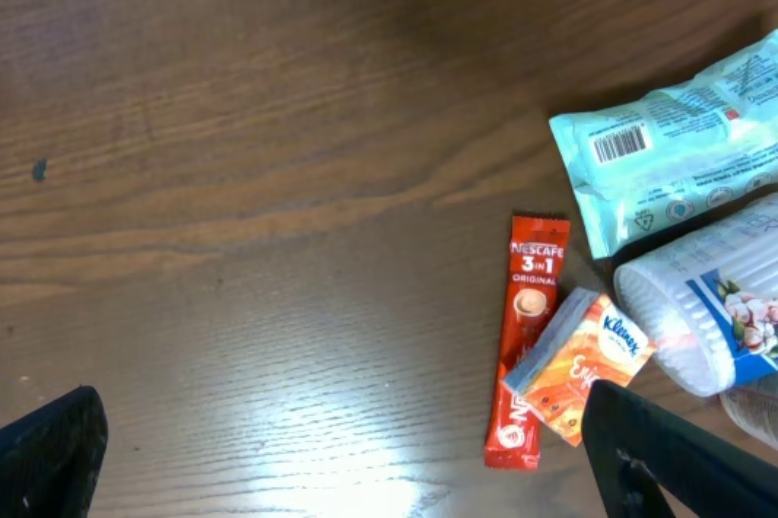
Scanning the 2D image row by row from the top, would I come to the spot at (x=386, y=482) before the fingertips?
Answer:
no
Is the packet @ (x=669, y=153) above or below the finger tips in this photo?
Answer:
above
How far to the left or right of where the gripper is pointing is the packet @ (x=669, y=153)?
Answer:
17.9 cm right
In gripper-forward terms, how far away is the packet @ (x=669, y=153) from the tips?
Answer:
~18.2 cm
